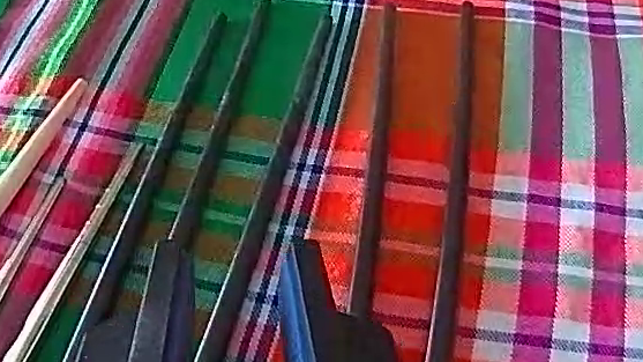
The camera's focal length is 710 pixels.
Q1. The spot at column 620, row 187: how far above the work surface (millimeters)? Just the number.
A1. 0

